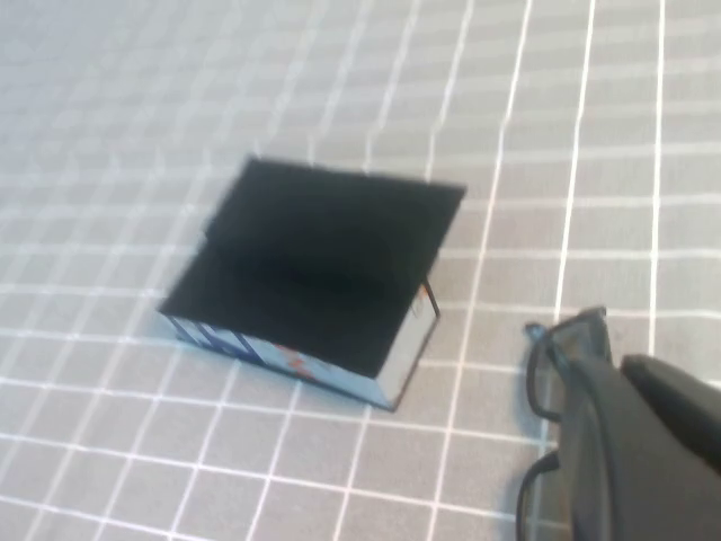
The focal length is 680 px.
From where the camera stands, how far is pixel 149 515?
395mm

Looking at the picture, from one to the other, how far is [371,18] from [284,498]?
44.0 centimetres

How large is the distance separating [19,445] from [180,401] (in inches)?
4.84

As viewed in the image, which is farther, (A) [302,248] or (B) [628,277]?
(A) [302,248]

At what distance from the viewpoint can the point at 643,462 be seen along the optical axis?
0.076 metres

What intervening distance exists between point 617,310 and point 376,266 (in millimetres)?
135

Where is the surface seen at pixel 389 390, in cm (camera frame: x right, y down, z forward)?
(2.1, 6.2, 37.2)

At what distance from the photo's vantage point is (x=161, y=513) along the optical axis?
0.393 m

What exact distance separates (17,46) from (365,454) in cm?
75.0

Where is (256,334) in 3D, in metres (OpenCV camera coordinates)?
(-0.056, 0.033, 0.399)

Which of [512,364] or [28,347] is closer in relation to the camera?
[512,364]

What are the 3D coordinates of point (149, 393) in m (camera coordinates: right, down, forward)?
(-0.133, 0.076, 0.450)

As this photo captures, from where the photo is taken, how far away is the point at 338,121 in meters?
0.554

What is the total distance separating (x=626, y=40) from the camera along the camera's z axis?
495 mm

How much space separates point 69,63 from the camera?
78.2 cm

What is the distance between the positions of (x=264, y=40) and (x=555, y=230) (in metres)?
0.386

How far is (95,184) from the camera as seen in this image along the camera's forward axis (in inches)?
24.66

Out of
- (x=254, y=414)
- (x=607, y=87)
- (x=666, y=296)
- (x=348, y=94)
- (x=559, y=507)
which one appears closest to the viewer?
(x=559, y=507)

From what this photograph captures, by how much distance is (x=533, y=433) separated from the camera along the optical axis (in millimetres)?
350

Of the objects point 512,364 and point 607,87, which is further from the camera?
point 607,87

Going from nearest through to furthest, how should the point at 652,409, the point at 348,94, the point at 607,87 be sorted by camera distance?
1. the point at 652,409
2. the point at 607,87
3. the point at 348,94

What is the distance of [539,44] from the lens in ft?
1.720

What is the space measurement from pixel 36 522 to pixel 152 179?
0.980ft
